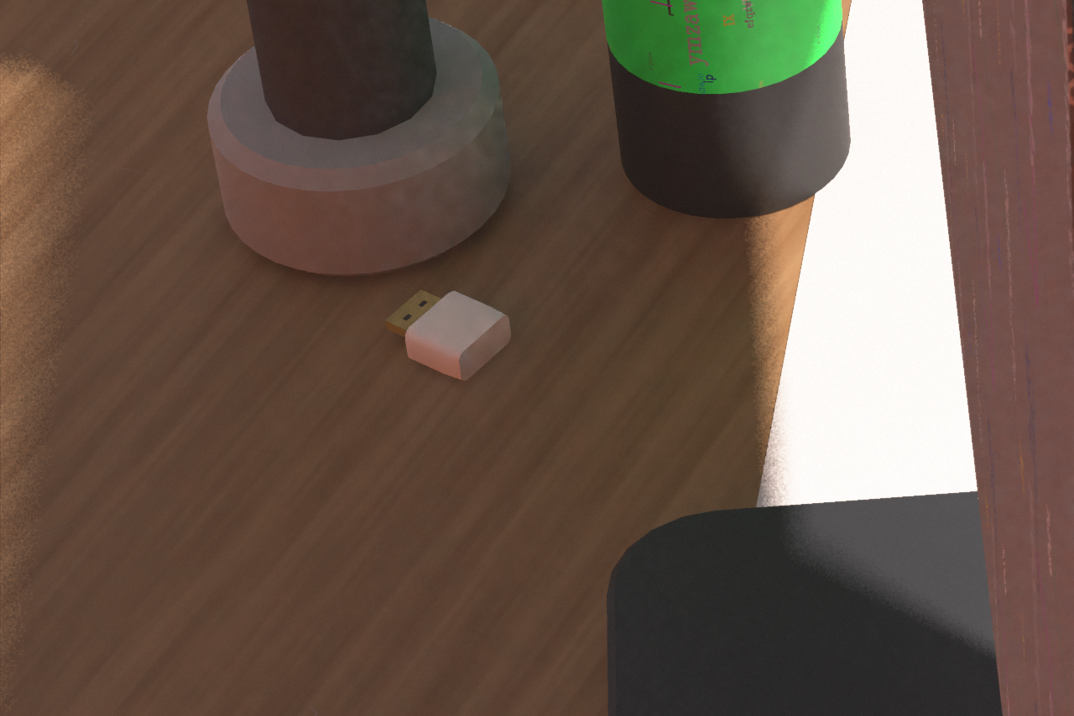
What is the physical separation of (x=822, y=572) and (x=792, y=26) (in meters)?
0.155

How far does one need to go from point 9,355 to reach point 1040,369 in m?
0.581

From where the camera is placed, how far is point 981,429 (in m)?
0.729

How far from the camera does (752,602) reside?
3.080 feet

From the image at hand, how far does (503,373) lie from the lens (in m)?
1.024

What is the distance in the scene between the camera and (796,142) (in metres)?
1.050

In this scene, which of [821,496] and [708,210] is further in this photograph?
[708,210]

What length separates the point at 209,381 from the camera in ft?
3.392

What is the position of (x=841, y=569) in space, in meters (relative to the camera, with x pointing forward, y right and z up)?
(0.944, 0.069, -0.048)

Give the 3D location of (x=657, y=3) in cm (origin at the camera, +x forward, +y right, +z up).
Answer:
(102.1, 3.0, 8.7)

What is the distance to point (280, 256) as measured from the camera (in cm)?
105.8

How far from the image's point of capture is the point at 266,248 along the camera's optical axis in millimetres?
1059

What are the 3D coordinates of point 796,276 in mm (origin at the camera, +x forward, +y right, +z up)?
(1041, 65, 20)

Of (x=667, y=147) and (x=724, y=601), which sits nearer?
(x=724, y=601)

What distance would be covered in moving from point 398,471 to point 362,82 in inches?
4.02

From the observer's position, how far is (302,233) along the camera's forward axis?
3.438 feet

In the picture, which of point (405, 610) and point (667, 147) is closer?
point (405, 610)

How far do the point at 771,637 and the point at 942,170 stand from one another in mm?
138

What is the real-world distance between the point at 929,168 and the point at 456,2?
15.4 cm

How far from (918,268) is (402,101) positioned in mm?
136

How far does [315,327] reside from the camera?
41.15 inches
